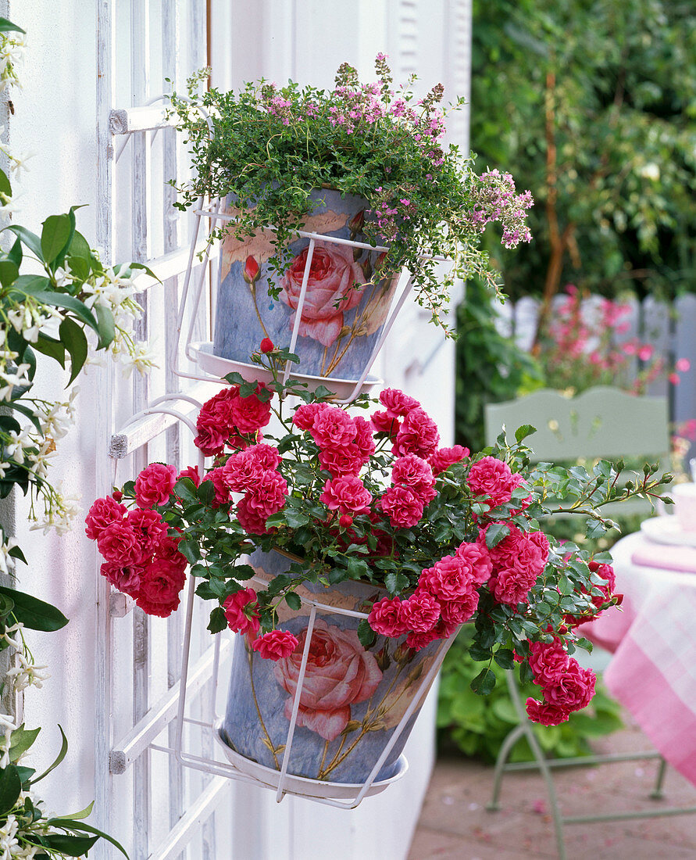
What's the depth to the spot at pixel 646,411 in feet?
It's about 10.8 feet away.

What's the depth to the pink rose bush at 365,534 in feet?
It's about 4.2 feet away.

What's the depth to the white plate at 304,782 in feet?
It's about 4.4 feet away.

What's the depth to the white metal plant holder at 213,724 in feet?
It's about 4.8 feet away.

